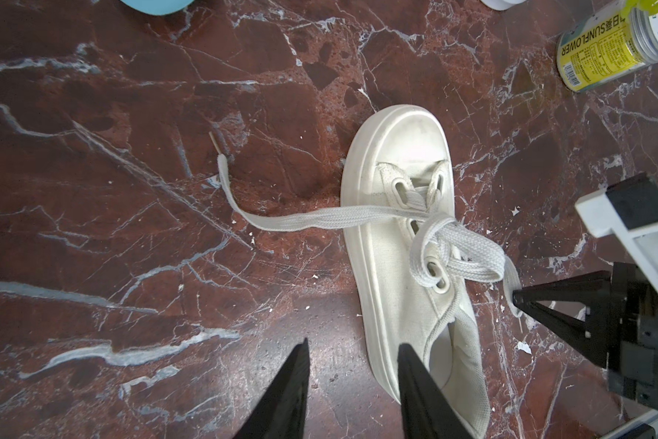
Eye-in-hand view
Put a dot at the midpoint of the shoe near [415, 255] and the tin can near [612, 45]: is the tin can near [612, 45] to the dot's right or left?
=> right
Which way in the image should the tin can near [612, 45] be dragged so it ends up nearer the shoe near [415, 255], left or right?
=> left
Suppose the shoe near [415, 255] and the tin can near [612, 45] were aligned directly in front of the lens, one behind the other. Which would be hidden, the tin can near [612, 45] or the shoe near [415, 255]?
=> the tin can
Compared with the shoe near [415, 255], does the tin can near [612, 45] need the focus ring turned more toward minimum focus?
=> no
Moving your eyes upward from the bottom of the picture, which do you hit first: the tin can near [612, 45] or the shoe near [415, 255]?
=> the shoe
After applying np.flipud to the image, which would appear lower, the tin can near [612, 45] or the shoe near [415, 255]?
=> the tin can
